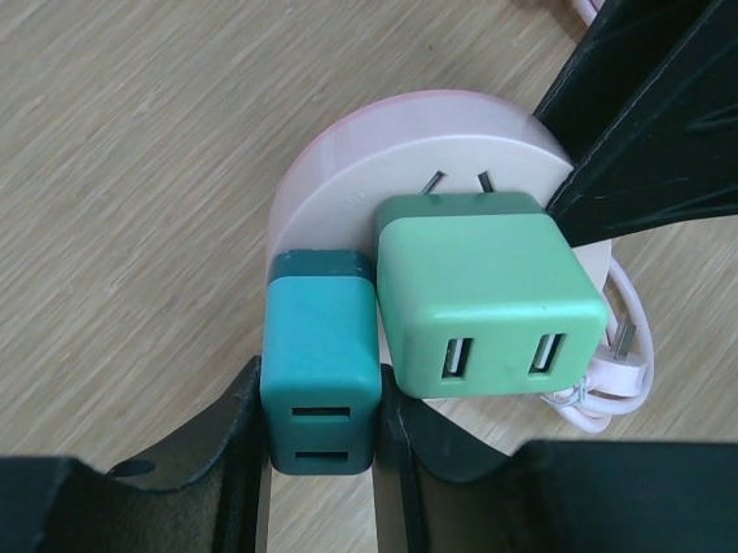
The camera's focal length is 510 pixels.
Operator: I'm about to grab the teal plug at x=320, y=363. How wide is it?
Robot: Best guess: 0.025 metres.
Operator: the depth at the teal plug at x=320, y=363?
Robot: Somewhere near 0.108 metres.
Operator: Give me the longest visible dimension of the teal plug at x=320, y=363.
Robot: Best guess, 0.055 metres.
